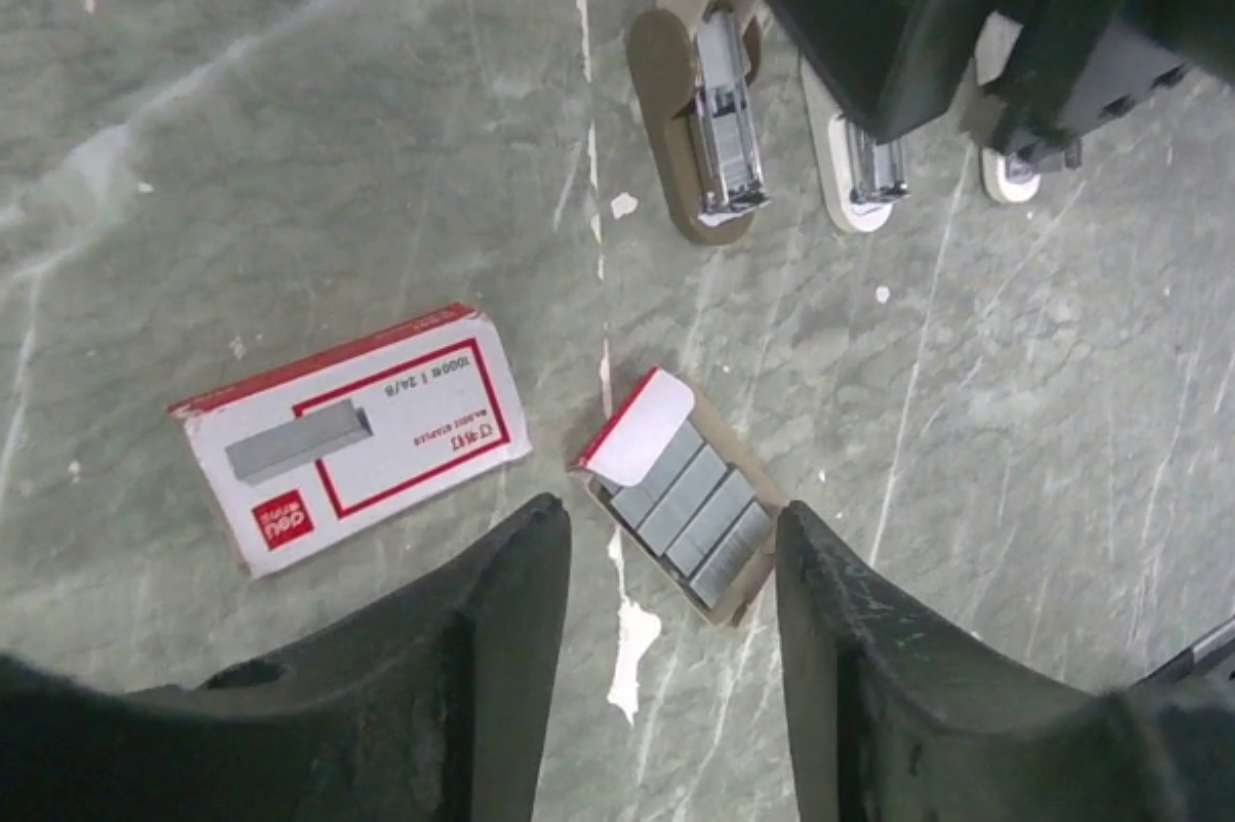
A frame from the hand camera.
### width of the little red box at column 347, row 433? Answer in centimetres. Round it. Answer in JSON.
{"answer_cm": 4}

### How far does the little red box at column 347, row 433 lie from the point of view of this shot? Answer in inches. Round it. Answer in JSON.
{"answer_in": 7}

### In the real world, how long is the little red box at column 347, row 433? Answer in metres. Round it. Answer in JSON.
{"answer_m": 0.07}

